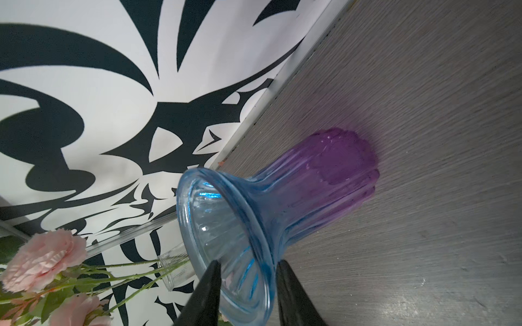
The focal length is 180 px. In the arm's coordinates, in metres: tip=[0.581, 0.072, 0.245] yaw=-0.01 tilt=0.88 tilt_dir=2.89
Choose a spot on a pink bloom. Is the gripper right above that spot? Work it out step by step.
Pink bloom: at (55, 250)
Where the gripper would land: (376, 173)
Error right in the image ≈ -0.240 m
Error up in the image ≈ -0.081 m
Image right, in the arm's axes = (cos(yaw), sin(yaw)) = (cos(-0.01), sin(-0.01)) = (1.000, -0.010)
Image up, in the arm's axes = (-sin(yaw), cos(yaw)) = (0.010, 1.000)
Move = error right · image right + error up · image up = -0.240 · (1.000, -0.010) + (-0.081) · (0.010, 1.000) = (-0.241, -0.079) m
Target = tip + move = (0.581, 0.072) + (-0.241, -0.079) = (0.340, -0.007) m
Length of the move = √((-0.241)² + (-0.079)²) = 0.254 m
Lined up (within 0.02 m)? 0.254 ≥ 0.02, so no
